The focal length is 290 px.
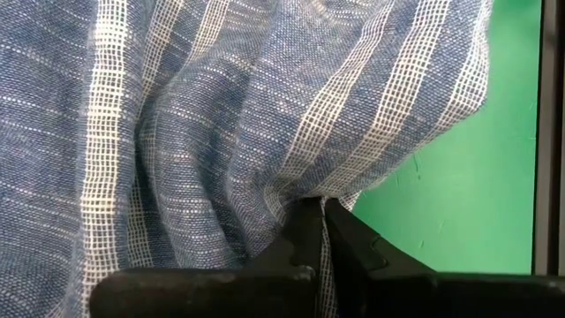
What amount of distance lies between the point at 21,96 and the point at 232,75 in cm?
7.0

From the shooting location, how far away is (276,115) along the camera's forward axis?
3.46 inches

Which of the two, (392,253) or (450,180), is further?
(450,180)

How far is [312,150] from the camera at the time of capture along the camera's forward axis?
8.6 centimetres

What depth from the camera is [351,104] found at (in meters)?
0.081

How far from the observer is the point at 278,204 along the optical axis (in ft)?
0.325

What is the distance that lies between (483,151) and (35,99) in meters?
0.170

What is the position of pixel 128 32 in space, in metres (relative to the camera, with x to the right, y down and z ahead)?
(-0.048, -0.040, 0.087)

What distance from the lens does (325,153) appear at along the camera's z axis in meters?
0.087

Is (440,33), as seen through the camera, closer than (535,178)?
Yes

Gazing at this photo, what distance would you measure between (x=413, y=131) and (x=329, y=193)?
0.112 feet

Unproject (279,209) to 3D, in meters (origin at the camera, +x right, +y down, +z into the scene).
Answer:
(-0.002, 0.016, 0.098)

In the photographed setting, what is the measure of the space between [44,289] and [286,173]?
0.090m

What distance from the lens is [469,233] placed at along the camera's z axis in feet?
0.377

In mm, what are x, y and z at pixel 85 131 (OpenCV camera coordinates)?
(-59, -9, 84)

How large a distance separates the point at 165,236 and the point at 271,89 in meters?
0.065

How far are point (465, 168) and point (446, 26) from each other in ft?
0.212

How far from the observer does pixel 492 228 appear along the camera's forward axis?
0.117 meters

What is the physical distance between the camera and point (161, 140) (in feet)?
0.318

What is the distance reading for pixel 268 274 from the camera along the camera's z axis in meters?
0.035

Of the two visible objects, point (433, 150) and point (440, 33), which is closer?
point (440, 33)
